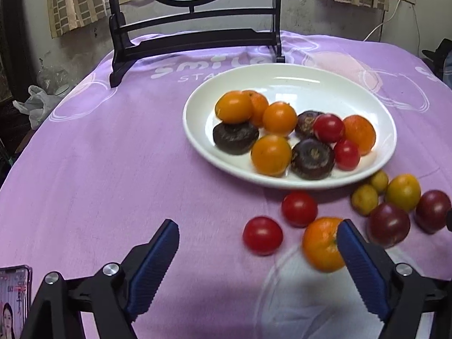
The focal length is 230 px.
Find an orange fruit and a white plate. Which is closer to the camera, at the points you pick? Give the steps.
Orange fruit: at (271, 151), depth ≈ 19.6 cm
White plate: at (309, 89), depth ≈ 33.3 cm
Depths: 19.6 < 33.3
Closer: orange fruit
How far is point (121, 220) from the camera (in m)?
0.18
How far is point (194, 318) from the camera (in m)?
0.13
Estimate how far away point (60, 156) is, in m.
0.23
